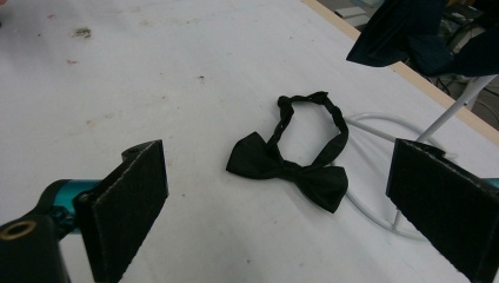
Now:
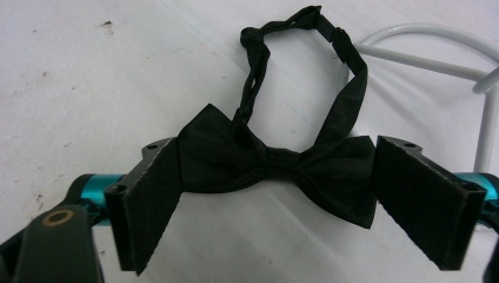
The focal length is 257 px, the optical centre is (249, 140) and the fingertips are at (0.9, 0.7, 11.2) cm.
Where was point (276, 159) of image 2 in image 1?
[289, 166]
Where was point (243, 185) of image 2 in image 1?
[267, 177]
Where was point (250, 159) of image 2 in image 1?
[274, 163]
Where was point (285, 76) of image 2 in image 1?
[300, 127]
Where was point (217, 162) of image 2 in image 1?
[254, 161]
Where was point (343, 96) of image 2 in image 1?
[332, 142]
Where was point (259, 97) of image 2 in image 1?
[283, 135]
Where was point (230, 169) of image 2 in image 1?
[261, 167]
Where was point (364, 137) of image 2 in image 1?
[340, 167]
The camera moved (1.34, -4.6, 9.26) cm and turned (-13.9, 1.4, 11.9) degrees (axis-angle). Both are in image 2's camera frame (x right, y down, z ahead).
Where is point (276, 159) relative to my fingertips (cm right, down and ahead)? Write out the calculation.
Same point in image 1: (289, 166)
Lens distortion: small
Corrected for the turn = (289, 166) rotated by (13.9, -1.4, -11.9) degrees = (281, 96)
Shift in y = 96 − 159 = -63 px
Pixels from centre = 96 − 140 = -44 px
Depth = (focal length × move down − pixels from centre × move ahead) ÷ shift = (257 × (-4.6) − (-44) × 9.26) ÷ (-63) = (-1182.2 − (-407.44)) ÷ (-63) = -774.76 ÷ (-63) = 12.3 cm
Right of the camera = (x − centre x) × depth ÷ focal length = (276 − 249) × 12.3 ÷ 257 = 1.3 cm
Down from the camera = (y − centre y) × depth ÷ focal length = (159 − 140) × 12.3 ÷ 257 = 0.9 cm
From the fingertips = (right, down, depth) − fingertips = (1.3, 0.9, 12.3) − (0.9, 0.7, 11.2) = (0.4, 0.2, 1.1) cm
Between the fingers? maybe
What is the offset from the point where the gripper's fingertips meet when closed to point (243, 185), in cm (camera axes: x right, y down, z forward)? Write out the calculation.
Same point in image 1: (267, 177)
Lens distortion: small
Corrected for the turn = (267, 177) rotated by (13.9, -1.4, -11.9) degrees = (261, 111)
Shift in y = 111 − 185 = -74 px
Pixels from centre = 111 − 140 = -29 px
Depth = (focal length × move down − pixels from centre × move ahead) ÷ shift = (257 × (-4.6) − (-29) × 9.26) ÷ (-74) = (-1182.2 − (-268.54)) ÷ (-74) = -913.66 ÷ (-74) = 12.3 cm
Right of the camera = (x − centre x) × depth ÷ focal length = (243 − 249) × 12.3 ÷ 257 = -0.3 cm
Down from the camera = (y − centre y) × depth ÷ focal length = (185 − 140) × 12.3 ÷ 257 = 2.2 cm
From the fingertips = (right, down, depth) − fingertips = (-0.3, 2.2, 12.3) − (0.9, 0.7, 11.2) = (-1.2, 1.5, 1.1) cm
Between the fingers? maybe
